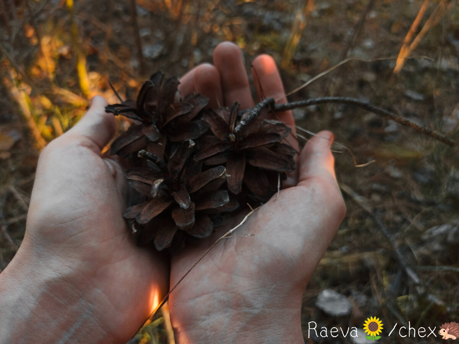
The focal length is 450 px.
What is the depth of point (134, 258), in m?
0.286
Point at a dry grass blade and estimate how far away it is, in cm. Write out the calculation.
Pixel: (197, 262)
Edge pixels: (145, 323), (257, 207)
Size in pixels = √((257 - 145)² + (323 - 207)²) = 161 px
Actual size ≈ 9.8 cm
Distance from the camera = focal length × actual size / size in pixels = 450 × 9.8 / 161 = 27.4 cm
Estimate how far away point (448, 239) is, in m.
0.375
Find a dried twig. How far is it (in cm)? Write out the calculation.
Pixel: (367, 107)
Edge pixels: (264, 99), (454, 143)
Size in pixels = √((454 - 264)² + (143 - 99)²) = 195 px
Actual size ≈ 13.3 cm
Distance from the camera = focal length × actual size / size in pixels = 450 × 13.3 / 195 = 30.7 cm
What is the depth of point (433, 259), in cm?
37.1
